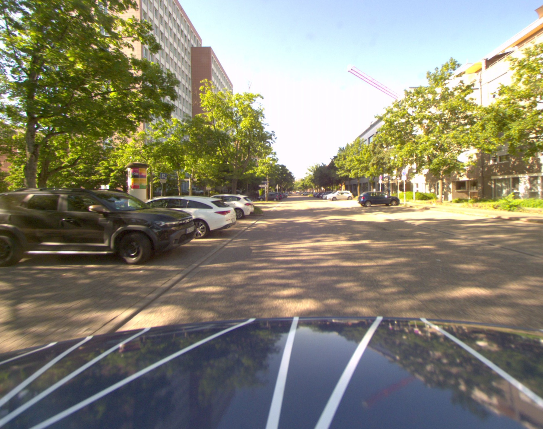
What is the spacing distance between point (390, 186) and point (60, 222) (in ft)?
141

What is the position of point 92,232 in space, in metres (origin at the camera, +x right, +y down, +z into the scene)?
(-3.64, 0.35, 5.59)

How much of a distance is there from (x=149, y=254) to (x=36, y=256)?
2.16 meters

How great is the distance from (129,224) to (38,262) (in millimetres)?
3055

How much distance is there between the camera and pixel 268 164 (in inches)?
1586

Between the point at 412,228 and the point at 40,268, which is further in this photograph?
the point at 412,228

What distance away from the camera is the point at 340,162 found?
44214 mm

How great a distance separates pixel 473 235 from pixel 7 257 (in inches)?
498

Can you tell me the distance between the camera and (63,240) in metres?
5.64

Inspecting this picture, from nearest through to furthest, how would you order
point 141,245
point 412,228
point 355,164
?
point 141,245 → point 412,228 → point 355,164

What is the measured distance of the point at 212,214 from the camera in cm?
869

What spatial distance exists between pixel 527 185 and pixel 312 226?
18.8m

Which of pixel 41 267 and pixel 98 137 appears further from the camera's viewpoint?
pixel 98 137

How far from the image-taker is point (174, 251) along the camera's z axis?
5.92 m

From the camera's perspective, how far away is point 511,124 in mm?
10583

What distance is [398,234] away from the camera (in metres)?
9.07

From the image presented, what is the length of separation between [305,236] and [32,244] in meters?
7.11

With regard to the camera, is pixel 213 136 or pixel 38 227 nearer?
pixel 38 227

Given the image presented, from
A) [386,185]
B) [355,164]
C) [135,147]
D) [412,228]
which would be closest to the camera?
[412,228]

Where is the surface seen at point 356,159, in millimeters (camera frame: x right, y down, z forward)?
(13037, -8330, 35490)

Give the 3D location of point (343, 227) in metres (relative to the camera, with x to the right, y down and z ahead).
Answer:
(3.27, 0.58, 10.79)

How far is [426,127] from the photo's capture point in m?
19.8

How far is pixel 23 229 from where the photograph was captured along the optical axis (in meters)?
5.70
